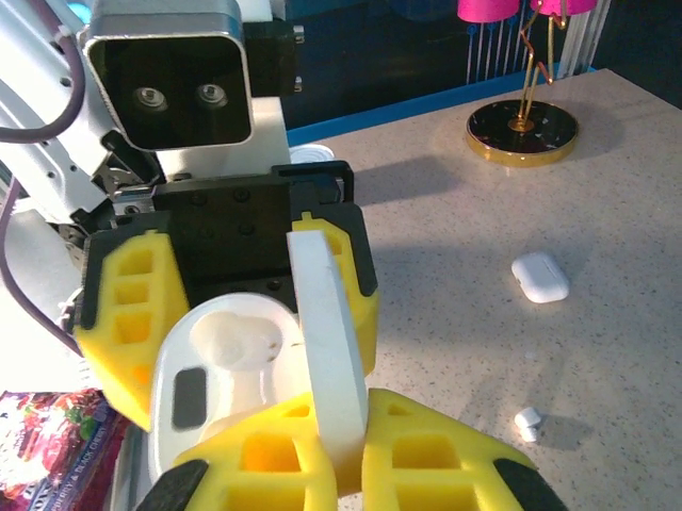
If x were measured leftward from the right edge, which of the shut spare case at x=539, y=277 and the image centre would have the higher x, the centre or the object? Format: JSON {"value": "the centre"}
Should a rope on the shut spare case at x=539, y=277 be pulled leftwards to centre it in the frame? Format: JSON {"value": "yes"}
